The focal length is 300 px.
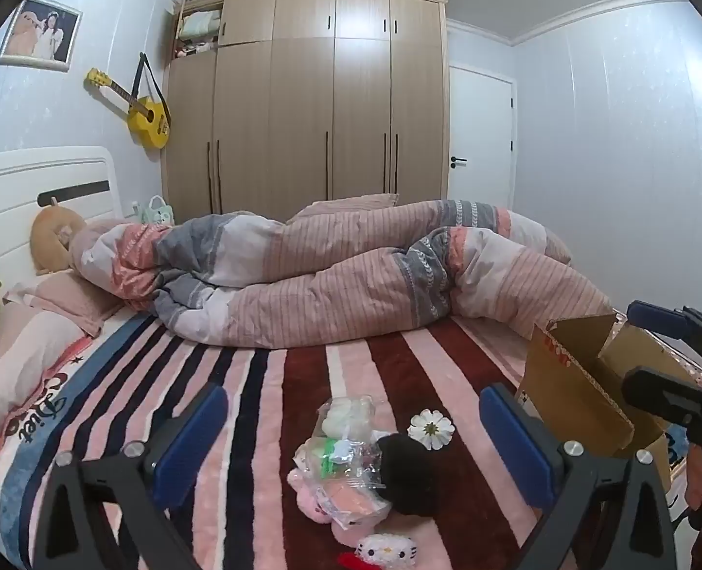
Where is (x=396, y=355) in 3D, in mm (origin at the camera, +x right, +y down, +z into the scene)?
(81, 125, 513)

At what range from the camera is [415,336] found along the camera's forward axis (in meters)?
0.573

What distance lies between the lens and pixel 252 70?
64.10 inches

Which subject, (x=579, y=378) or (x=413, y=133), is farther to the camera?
(x=413, y=133)

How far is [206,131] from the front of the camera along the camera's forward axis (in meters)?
1.757

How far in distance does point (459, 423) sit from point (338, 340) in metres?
0.283

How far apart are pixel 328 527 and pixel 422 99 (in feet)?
7.727

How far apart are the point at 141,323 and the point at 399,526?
72.5 cm

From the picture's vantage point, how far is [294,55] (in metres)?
1.625

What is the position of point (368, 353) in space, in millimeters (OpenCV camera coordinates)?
(32, 123, 528)

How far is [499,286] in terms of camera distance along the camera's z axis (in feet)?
1.602

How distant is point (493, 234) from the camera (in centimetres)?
55.6

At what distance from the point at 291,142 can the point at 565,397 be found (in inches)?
82.46

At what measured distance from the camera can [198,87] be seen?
161.0 cm

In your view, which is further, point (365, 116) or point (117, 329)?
point (365, 116)

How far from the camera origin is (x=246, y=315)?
56.3 cm

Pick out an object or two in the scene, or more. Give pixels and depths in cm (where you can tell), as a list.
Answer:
- rumpled striped duvet (356,281): 57.3 cm
- white daisy (431,429): 32.1 cm
- crinkled clear bag (341,460)
- pink plush (314,502): 22.5 cm
- red bow (360,566)
- striped blanket (268,383): 44.7 cm

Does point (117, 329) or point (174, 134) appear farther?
point (174, 134)
